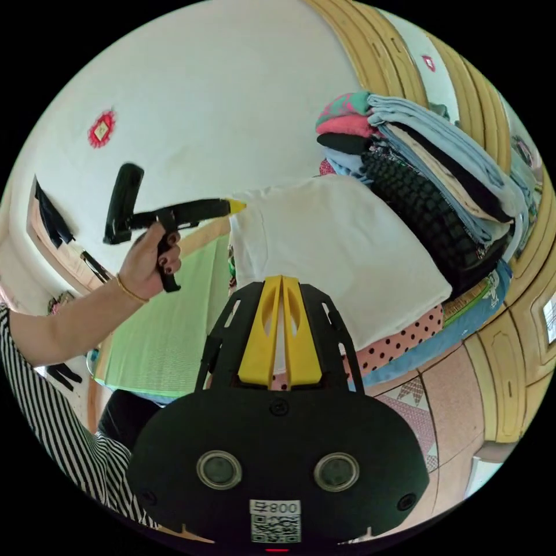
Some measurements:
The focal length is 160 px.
Comparing the spot at pixel 237,364 with the spot at pixel 135,326, the nearer to the camera is the spot at pixel 237,364.
The z-distance from the camera to the spot at pixel 167,194 is 86.5 cm.
Relative to the camera, the spot at pixel 388,200 sits at a depth of 48.0 cm.
